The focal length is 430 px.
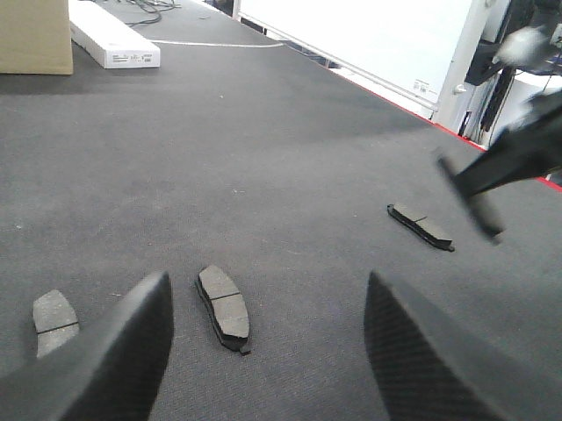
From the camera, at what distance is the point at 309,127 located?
0.91 metres

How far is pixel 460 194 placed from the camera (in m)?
0.40

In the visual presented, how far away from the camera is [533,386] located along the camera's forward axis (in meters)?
0.07

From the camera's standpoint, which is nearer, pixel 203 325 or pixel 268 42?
pixel 203 325

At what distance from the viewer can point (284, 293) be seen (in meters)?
0.47

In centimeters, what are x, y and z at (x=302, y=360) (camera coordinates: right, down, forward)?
(3.1, 15.5, 40.3)

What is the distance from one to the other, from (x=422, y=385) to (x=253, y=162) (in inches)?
25.75

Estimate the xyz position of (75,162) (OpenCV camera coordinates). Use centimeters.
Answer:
(-28.2, -4.4, 63.7)

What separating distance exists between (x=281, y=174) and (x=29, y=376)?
2.097ft

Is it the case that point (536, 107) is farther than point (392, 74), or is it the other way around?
point (392, 74)

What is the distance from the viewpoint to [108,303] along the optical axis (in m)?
0.42

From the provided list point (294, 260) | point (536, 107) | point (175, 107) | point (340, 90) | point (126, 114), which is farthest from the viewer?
point (340, 90)

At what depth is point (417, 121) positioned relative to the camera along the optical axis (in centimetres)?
105.3

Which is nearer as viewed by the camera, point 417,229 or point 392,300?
point 392,300

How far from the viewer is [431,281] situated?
0.53m

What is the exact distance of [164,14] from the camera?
1.70 meters

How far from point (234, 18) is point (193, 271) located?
1666mm

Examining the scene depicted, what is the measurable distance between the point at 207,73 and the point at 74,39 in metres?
0.37

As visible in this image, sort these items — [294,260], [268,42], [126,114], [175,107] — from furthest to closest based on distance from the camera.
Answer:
[268,42]
[175,107]
[126,114]
[294,260]

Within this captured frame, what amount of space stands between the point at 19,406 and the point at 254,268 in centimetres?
43.7

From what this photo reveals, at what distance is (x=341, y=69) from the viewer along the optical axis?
1411 mm

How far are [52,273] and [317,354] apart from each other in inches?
10.91

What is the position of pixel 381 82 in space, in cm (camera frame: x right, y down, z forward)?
(32.2, -31.6, 123.7)
